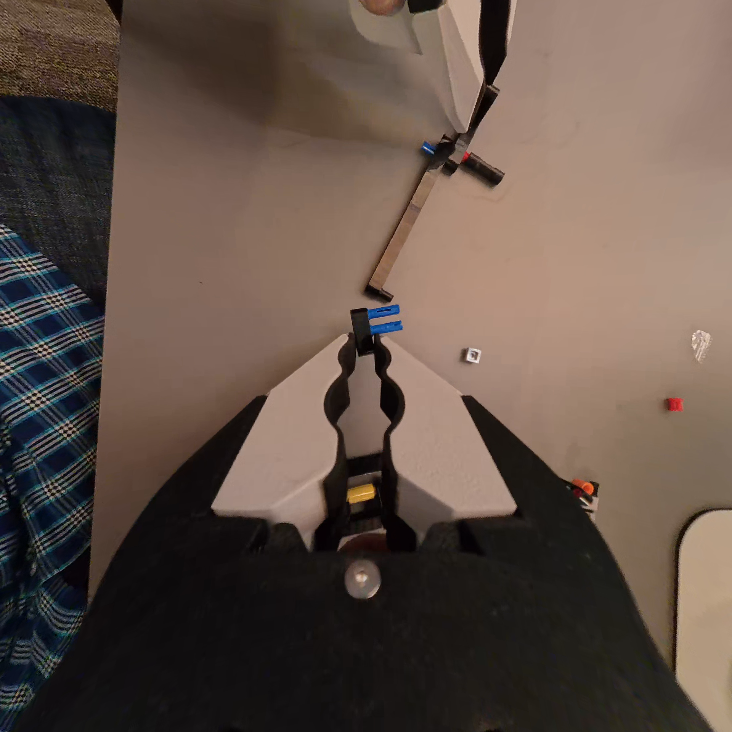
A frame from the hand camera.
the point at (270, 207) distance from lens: 17.0 centimetres
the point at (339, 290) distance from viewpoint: 17.5 centimetres
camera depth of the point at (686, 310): 20.7 centimetres
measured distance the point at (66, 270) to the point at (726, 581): 45.3 centimetres
